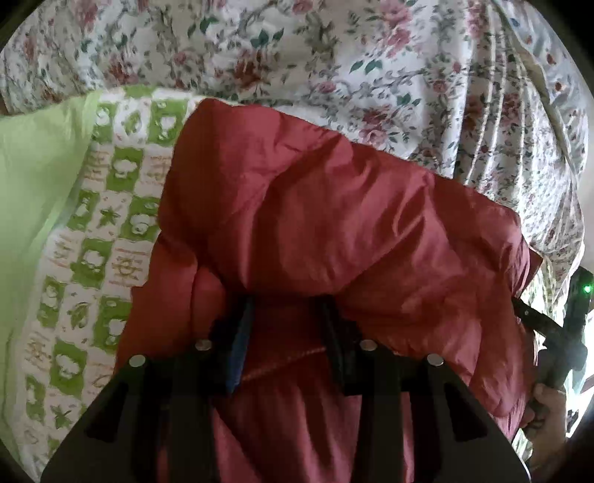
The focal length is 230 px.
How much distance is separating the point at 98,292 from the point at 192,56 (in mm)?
216

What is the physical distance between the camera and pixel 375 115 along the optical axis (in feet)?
0.60

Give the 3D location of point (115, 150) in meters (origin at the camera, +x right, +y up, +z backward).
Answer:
(-0.169, 0.091, -0.165)

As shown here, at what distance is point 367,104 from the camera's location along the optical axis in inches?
6.86

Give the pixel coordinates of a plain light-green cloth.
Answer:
(33, 167)

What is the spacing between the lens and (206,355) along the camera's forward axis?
7.0 centimetres

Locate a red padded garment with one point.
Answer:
(334, 223)

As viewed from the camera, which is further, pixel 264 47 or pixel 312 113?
pixel 312 113

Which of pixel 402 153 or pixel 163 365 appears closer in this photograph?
pixel 163 365

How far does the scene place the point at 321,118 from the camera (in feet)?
0.64

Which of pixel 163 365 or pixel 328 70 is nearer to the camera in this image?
pixel 163 365

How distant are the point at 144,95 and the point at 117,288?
0.586 ft

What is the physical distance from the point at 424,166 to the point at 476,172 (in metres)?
0.10

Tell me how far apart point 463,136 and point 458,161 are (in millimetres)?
38

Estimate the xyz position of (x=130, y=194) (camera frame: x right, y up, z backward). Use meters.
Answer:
(-0.145, 0.046, -0.175)

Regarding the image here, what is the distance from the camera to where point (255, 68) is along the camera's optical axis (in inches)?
6.05

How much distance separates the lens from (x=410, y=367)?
67 mm

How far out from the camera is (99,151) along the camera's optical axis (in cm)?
16.0

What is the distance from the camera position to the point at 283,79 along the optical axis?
159 millimetres
